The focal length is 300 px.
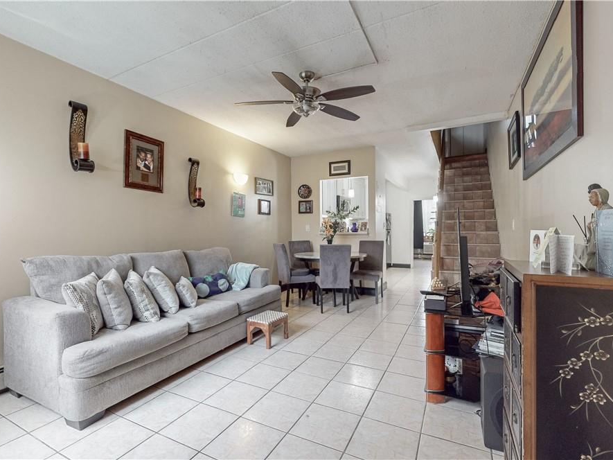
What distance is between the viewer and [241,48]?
242 centimetres

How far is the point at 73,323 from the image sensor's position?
1.85m

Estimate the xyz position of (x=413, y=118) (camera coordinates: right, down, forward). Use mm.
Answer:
(1424, -1492, 4083)

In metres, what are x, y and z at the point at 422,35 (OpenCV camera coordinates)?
(0.88, -1.47, 2.32)

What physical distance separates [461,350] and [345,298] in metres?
2.72

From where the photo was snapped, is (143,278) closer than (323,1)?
No

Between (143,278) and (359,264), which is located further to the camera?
(359,264)

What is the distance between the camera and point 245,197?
16.1ft

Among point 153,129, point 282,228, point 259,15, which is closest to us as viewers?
point 259,15

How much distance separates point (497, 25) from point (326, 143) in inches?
126

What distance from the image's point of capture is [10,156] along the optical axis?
7.47 ft

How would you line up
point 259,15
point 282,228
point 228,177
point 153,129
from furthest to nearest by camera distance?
point 282,228 > point 228,177 > point 153,129 > point 259,15

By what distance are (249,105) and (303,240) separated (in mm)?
3008

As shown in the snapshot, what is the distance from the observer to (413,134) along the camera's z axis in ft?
15.8

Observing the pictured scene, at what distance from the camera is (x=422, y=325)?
3725 millimetres

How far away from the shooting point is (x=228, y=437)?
5.66 ft

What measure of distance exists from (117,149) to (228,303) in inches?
75.9

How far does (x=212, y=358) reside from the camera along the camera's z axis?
2.82m

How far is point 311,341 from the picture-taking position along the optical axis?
321 cm

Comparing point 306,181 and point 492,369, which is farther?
point 306,181

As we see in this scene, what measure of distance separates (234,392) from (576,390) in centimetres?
197

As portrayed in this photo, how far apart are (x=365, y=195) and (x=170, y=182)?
3721 millimetres

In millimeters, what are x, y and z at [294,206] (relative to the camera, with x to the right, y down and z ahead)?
(-260, -486, 6136)
